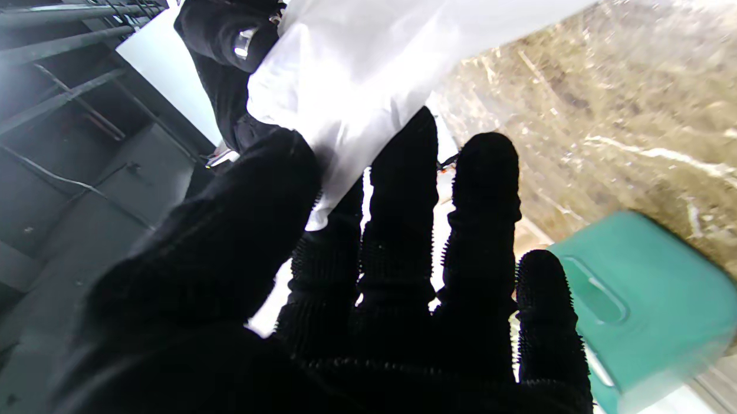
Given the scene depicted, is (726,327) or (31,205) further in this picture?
(31,205)

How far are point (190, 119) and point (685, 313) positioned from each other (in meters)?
4.017

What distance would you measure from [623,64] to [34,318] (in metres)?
2.763

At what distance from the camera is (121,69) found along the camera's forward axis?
3424 mm

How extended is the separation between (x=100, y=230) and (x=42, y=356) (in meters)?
0.910

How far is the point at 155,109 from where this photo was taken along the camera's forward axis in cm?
347.5

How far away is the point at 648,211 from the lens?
339mm

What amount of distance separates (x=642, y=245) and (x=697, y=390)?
14.63 inches

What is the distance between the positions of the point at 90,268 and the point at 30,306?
367mm

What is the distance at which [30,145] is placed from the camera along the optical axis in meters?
2.495

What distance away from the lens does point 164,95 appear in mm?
3471

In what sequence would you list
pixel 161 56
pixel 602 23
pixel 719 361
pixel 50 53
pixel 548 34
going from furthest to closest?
1. pixel 161 56
2. pixel 50 53
3. pixel 719 361
4. pixel 548 34
5. pixel 602 23

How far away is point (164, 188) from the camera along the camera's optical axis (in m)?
2.903

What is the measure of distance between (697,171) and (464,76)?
16.03 inches

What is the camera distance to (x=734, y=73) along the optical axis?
7.33 inches

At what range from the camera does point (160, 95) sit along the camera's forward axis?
3.477 meters

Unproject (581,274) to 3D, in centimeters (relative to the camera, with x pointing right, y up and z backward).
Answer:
(21.9, -6.9, -32.8)

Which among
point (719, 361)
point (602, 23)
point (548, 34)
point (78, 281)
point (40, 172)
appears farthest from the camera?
point (40, 172)

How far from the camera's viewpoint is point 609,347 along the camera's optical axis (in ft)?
0.920

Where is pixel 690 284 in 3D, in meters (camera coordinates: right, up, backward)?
(0.292, -0.071, -0.284)

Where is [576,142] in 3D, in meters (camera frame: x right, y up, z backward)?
(0.251, 0.077, -0.386)

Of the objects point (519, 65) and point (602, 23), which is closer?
point (602, 23)

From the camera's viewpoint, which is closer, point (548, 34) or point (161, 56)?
point (548, 34)
